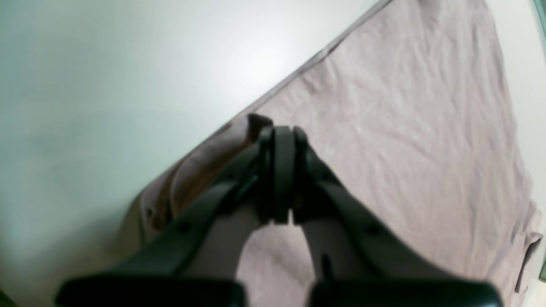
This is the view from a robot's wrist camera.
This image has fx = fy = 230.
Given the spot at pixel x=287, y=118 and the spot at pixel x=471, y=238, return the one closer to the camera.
The spot at pixel x=287, y=118.

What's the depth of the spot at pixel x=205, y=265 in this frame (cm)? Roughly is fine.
6cm.

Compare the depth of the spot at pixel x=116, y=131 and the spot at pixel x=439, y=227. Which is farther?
The spot at pixel x=439, y=227.

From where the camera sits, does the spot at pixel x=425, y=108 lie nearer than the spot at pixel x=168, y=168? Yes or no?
No.

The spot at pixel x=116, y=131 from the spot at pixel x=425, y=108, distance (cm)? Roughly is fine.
23cm.

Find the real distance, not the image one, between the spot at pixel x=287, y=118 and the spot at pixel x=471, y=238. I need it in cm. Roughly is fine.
27cm.

